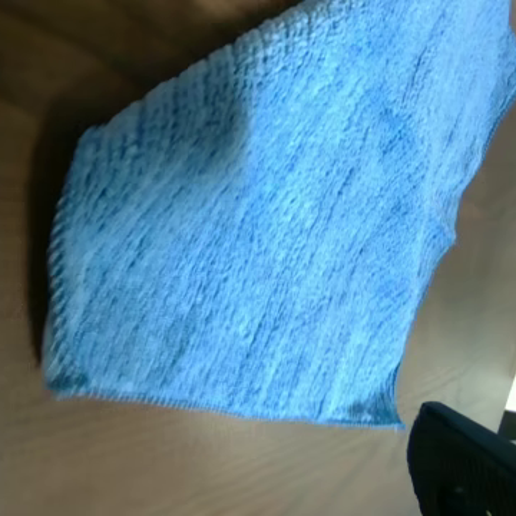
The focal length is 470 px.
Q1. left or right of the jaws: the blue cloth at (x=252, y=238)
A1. Right.

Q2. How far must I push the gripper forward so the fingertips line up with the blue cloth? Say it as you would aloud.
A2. Ninety-three millimetres.

